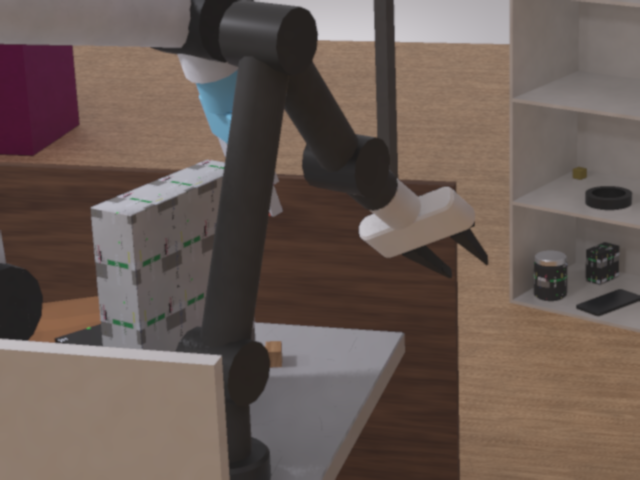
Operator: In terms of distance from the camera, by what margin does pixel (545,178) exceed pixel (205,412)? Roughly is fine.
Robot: approximately 2.5 m
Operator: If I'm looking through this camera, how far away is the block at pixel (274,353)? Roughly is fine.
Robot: approximately 2.0 m
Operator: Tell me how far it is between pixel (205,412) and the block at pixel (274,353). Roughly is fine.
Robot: approximately 0.7 m
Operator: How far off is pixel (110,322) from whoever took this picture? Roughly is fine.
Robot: approximately 1.8 m
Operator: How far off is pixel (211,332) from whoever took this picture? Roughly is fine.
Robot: approximately 1.7 m
